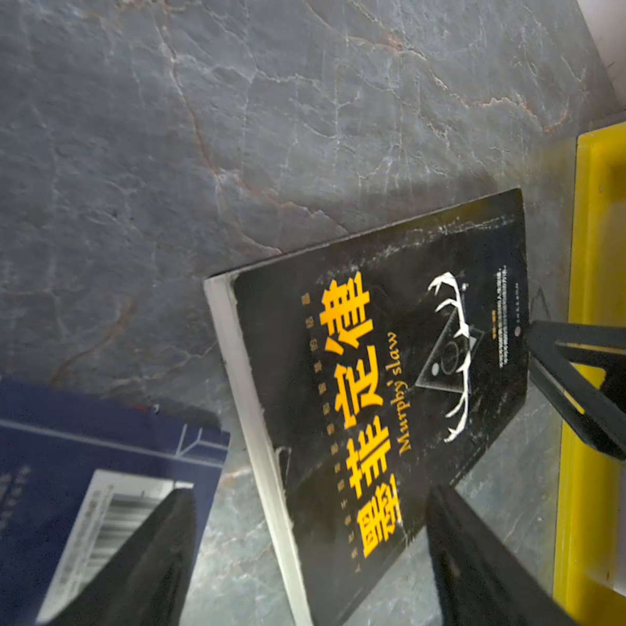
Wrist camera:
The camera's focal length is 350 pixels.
forward gripper travel left to the black book ... 6.8cm
left or right from the fingertips to the black book ... Right
gripper-frame vertical shift to the black book ... 1.4cm up
